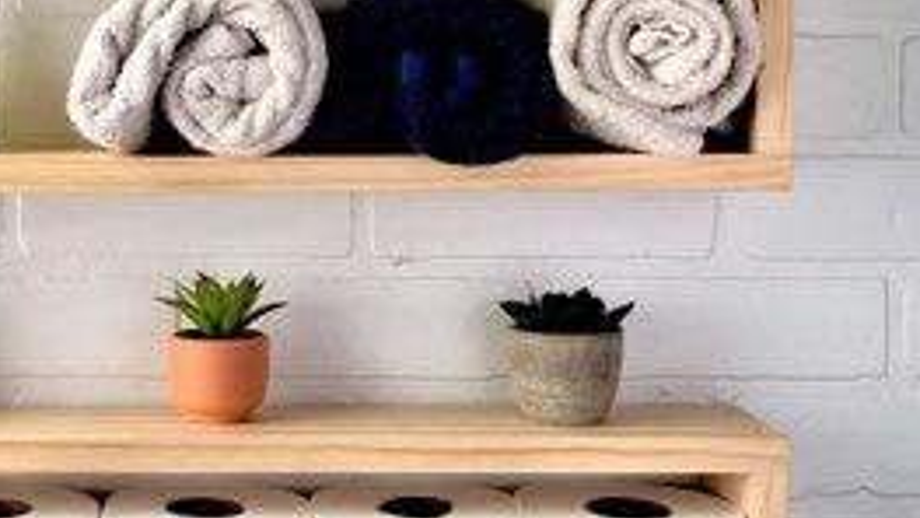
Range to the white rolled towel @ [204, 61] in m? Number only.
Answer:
1.21
